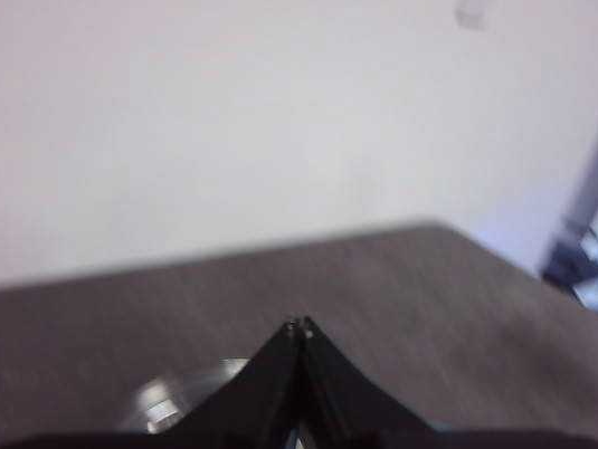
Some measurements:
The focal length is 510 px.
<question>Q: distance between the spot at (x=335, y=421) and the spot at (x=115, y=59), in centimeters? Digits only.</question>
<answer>71.1</answer>
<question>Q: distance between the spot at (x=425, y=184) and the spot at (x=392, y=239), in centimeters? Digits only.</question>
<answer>16.7</answer>
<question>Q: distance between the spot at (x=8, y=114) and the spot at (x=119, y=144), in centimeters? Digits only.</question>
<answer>14.7</answer>
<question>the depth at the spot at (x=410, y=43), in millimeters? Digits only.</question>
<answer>933</answer>
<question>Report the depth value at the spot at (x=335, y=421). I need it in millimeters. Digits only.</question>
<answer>81</answer>
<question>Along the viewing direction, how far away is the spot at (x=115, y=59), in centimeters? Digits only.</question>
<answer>69.4</answer>
